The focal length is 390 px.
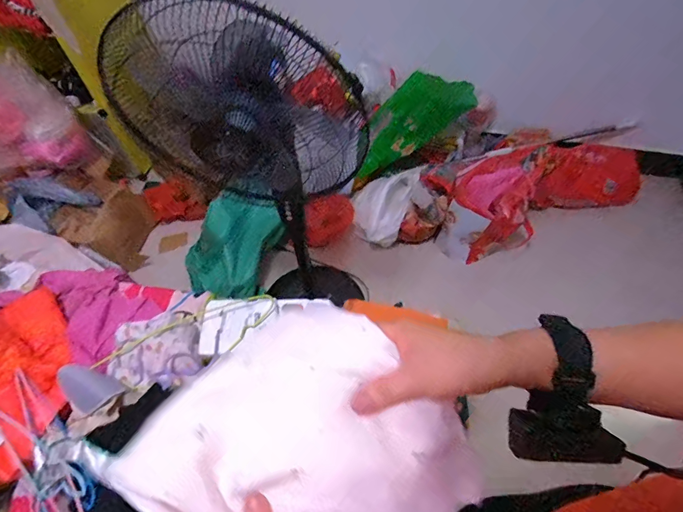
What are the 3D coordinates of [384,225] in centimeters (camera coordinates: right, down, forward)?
(15.6, -10.9, 138.8)

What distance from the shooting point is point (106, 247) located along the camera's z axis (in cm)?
141.0

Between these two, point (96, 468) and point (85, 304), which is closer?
point (96, 468)

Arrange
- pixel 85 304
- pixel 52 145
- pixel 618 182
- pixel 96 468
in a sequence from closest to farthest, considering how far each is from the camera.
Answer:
pixel 96 468, pixel 85 304, pixel 618 182, pixel 52 145

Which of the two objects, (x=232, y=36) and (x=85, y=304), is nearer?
(x=232, y=36)

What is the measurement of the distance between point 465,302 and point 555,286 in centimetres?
31.2

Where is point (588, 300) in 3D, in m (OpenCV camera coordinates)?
(0.844, 0.154, 1.320)

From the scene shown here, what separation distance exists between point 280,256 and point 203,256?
0.269 m

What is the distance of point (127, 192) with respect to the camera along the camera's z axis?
4.610 feet

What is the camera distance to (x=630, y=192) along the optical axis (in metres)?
1.216

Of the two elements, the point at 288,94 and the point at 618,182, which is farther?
the point at 618,182

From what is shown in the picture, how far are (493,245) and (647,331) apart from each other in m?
1.031

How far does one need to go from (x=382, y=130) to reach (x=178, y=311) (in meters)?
0.867

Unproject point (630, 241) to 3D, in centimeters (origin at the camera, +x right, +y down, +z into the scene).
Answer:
(89.1, -4.5, 118.8)

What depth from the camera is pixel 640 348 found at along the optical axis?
310mm

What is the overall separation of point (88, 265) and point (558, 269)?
1572 millimetres

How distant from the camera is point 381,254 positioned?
148.6 cm

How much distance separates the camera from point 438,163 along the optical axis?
1.392 m

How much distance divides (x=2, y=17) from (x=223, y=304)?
49.47 inches

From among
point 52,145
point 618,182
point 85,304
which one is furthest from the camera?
point 52,145

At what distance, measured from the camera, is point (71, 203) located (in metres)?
1.332

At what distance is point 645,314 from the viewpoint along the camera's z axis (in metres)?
1.265

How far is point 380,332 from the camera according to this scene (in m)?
0.300
